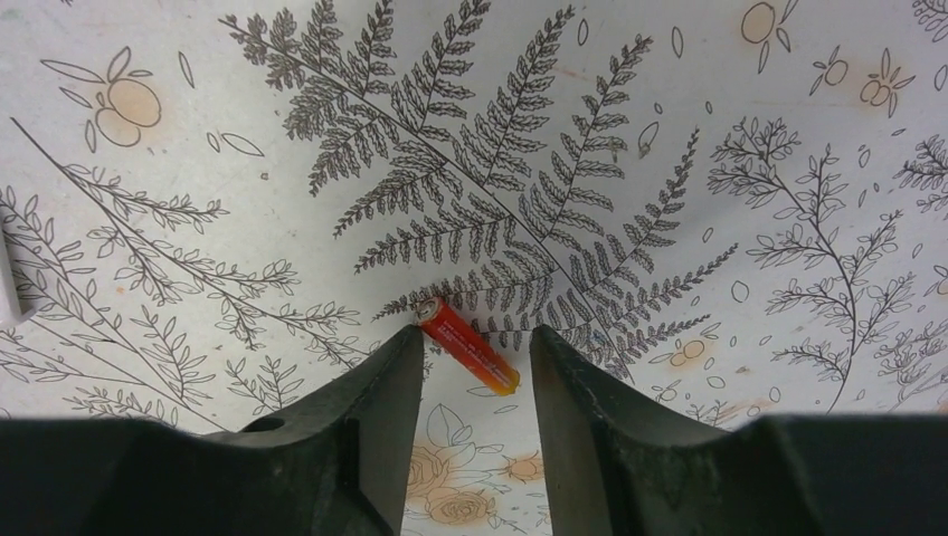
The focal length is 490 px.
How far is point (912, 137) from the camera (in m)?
0.133
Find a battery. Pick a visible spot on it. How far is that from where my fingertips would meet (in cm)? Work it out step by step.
Where the fingertips would meet: pixel (475, 333), depth ≈ 14.9 cm
Battery: pixel (443, 324), depth ≈ 14.5 cm
Ahead = object depth − fingertip depth = 14.5 − 14.9 = -0.4 cm
Right of the fingertips ≈ -1.0 cm
Down from the fingertips ≈ -0.3 cm
Distance = √(ahead² + right² + down²) = √((-0.4)² + (-1.0)² + (-0.3)²) = 1.1 cm
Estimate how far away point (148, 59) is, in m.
0.098
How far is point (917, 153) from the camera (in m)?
0.136
